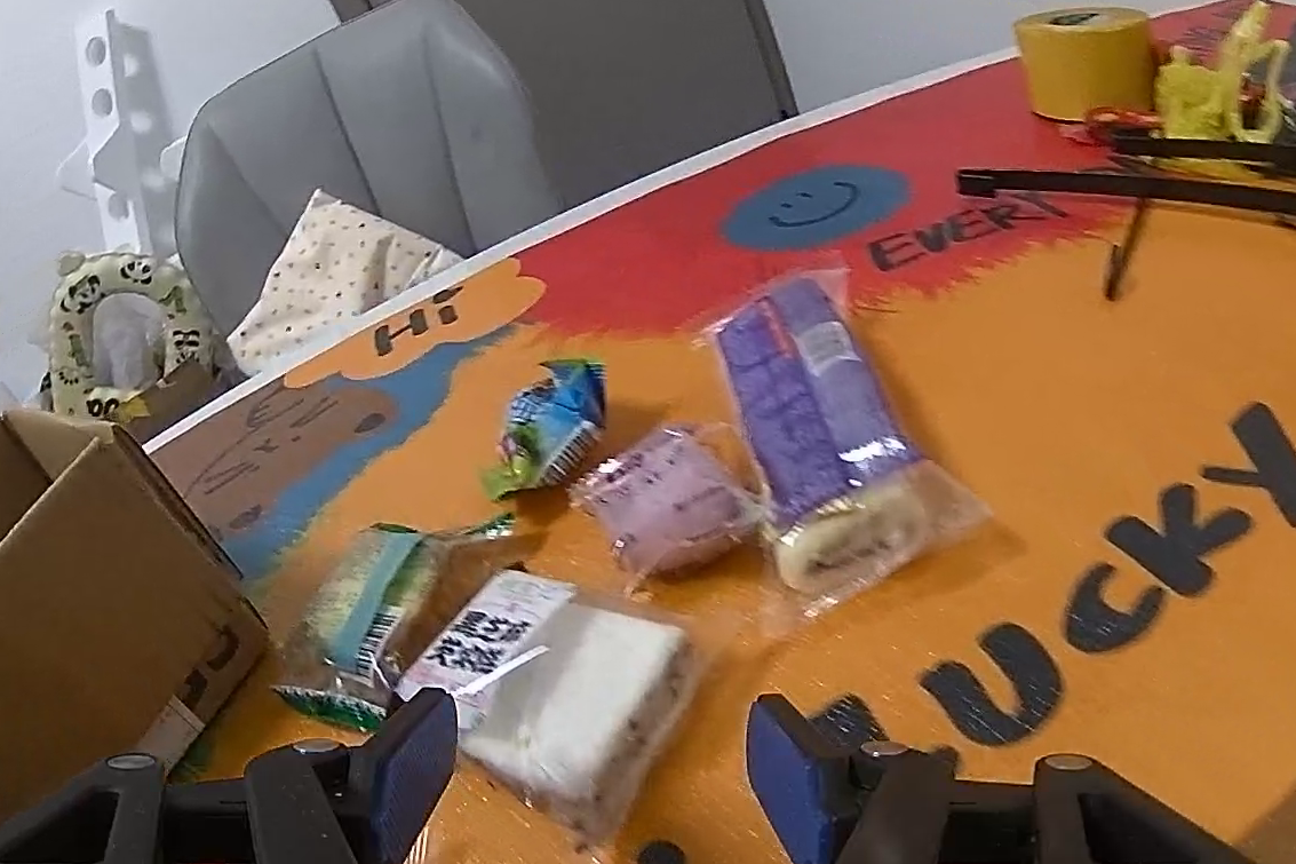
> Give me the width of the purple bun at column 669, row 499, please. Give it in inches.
1.5
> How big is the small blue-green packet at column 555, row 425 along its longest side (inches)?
1.9
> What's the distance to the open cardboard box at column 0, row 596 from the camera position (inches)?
8.0
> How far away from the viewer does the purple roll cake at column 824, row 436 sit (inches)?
8.7
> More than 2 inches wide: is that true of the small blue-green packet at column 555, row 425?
No.
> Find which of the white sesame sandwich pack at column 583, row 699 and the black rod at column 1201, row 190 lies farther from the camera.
black rod
